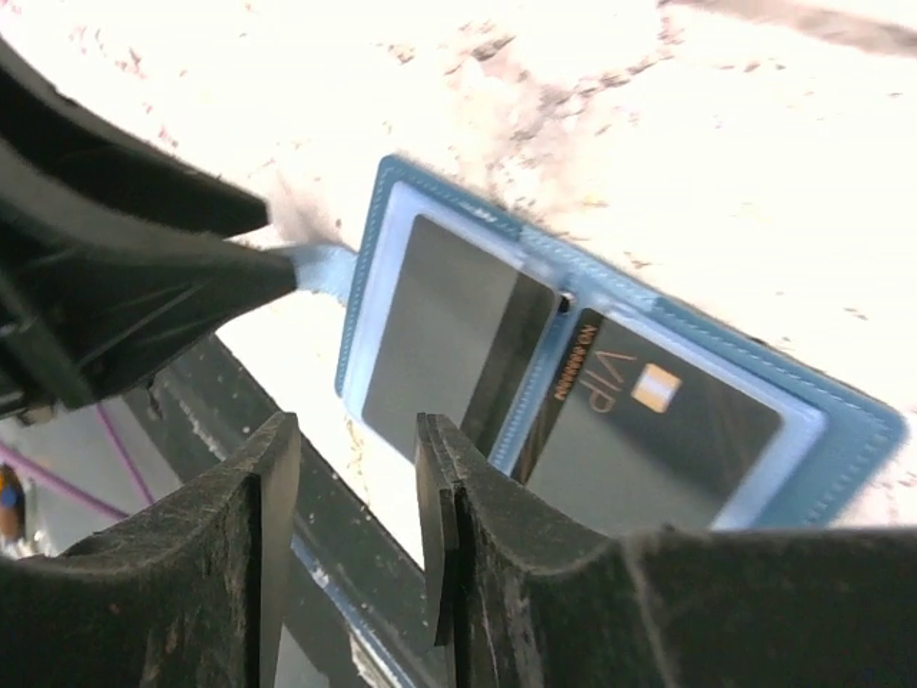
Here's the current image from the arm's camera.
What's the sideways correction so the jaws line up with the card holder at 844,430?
Roughly 106 millimetres right.
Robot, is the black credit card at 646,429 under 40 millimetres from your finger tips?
No
